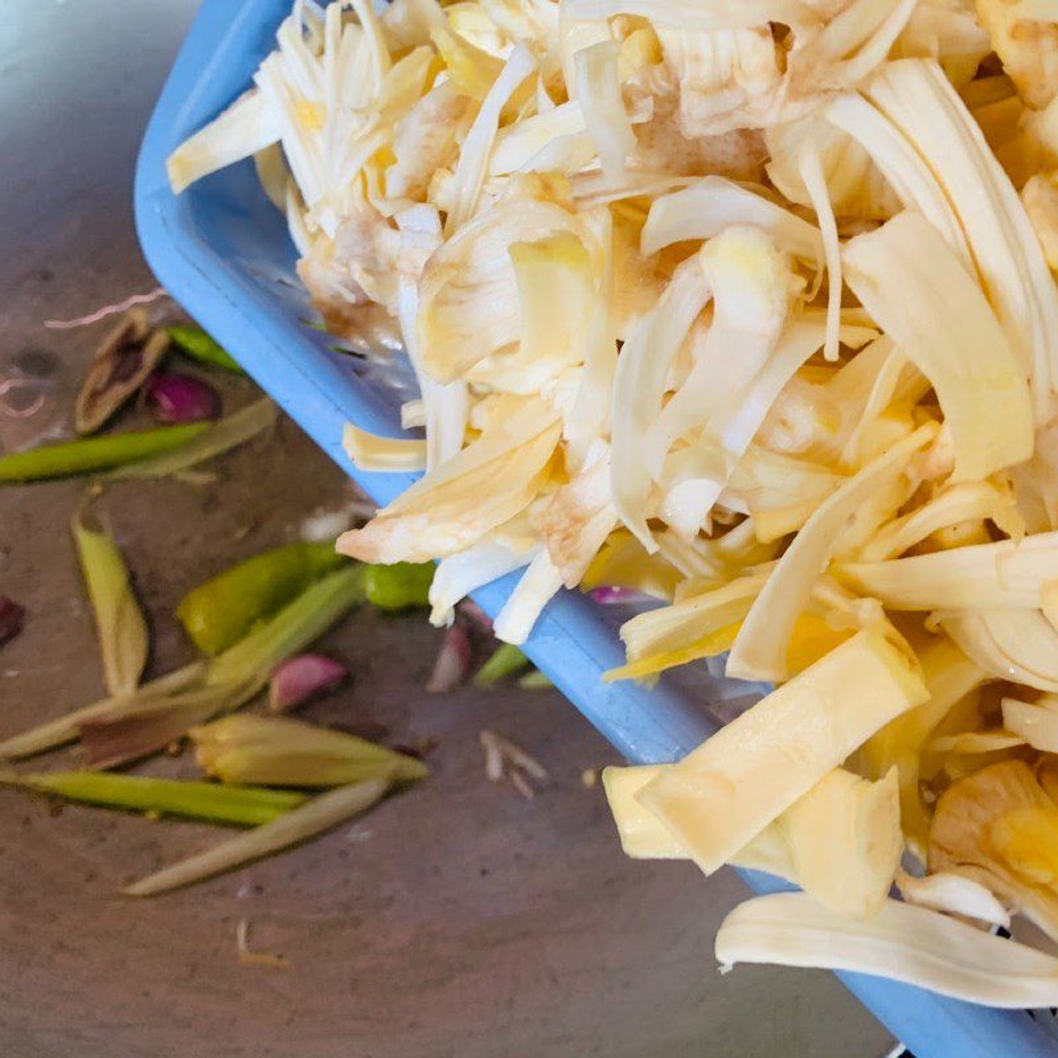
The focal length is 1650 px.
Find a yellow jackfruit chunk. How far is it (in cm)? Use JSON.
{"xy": [782, 747], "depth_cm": 28.2}
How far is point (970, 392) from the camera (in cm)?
27.5
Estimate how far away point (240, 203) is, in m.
0.39
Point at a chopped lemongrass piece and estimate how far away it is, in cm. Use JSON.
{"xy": [266, 836], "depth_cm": 40.6}
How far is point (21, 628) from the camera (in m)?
0.43
